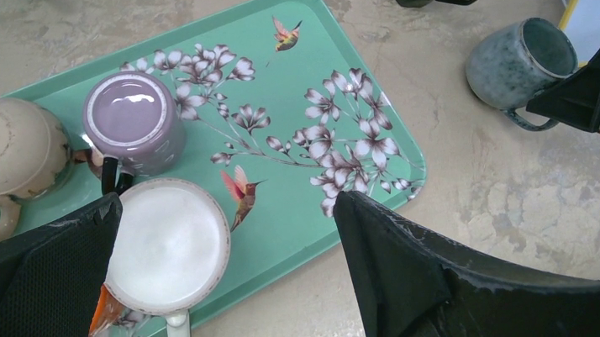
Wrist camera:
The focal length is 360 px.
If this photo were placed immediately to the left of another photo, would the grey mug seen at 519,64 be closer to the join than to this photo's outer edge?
yes

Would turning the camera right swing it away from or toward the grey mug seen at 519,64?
toward

